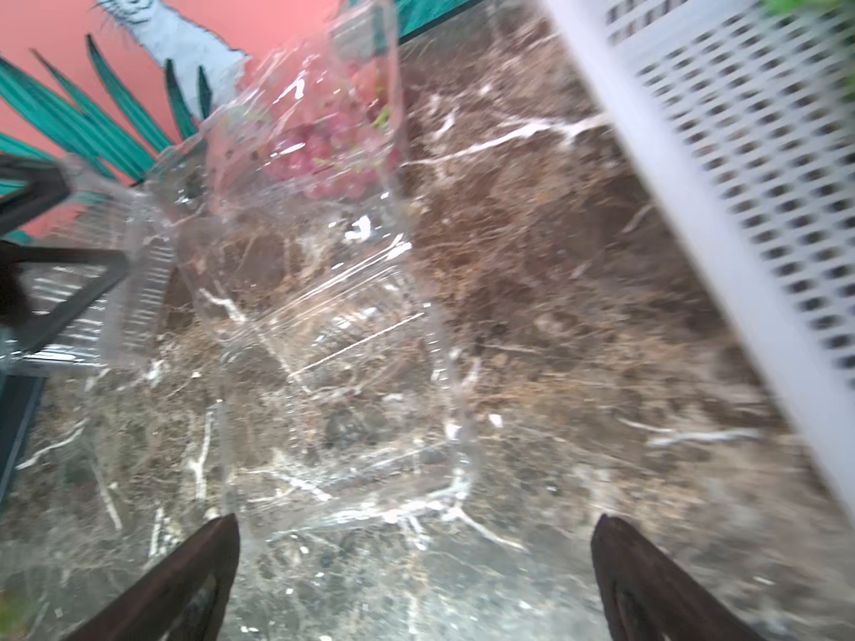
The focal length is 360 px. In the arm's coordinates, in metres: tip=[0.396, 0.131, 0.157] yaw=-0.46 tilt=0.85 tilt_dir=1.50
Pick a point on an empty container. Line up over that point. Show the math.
Empty container: at (325, 344)
Going straight down, the gripper lands at: (505, 487)
Error right in the picture ≈ -0.139 m
Error up in the picture ≈ 0.098 m
Picture right, in the arm's axes = (cos(yaw), sin(yaw)) = (cos(-0.46), sin(-0.46)) = (0.896, -0.444)
Picture up, in the arm's axes = (-sin(yaw), cos(yaw)) = (0.444, 0.896)
Move = error right × picture right + error up × picture up = -0.139 × (0.896, -0.444) + 0.098 × (0.444, 0.896) = (-0.081, 0.150) m
Goal = tip + move = (0.396, 0.131) + (-0.081, 0.150) = (0.315, 0.281) m
Distance to move = √((-0.081)² + 0.150²) = 0.170 m
Lined up before moving (within 0.02 m)? 0.170 ≥ 0.02, so no
